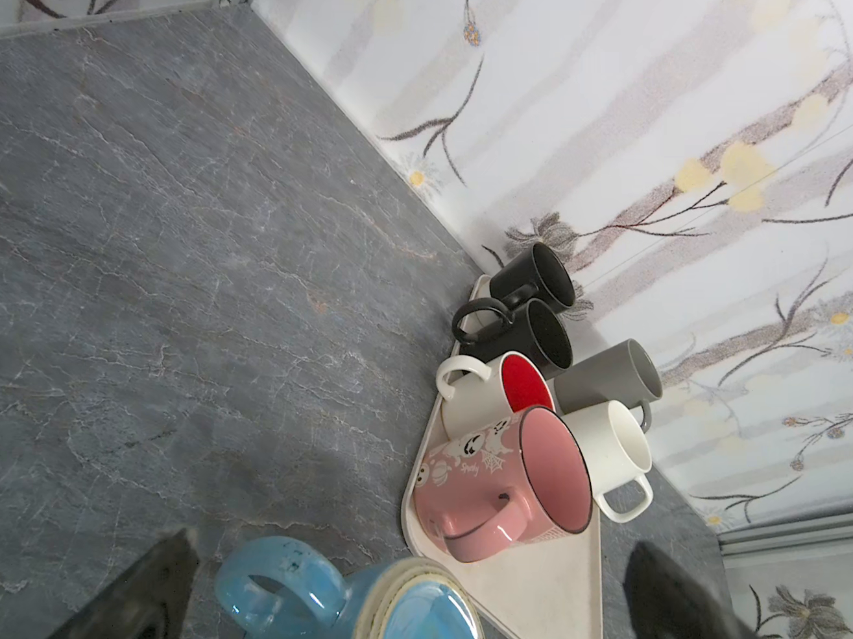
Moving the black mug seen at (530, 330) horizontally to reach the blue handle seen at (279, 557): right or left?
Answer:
left
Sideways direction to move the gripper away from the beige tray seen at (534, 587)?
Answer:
left
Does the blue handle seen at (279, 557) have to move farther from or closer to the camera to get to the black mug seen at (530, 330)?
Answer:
farther
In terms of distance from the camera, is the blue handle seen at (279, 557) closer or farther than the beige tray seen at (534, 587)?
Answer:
closer
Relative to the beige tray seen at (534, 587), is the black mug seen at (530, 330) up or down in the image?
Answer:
up
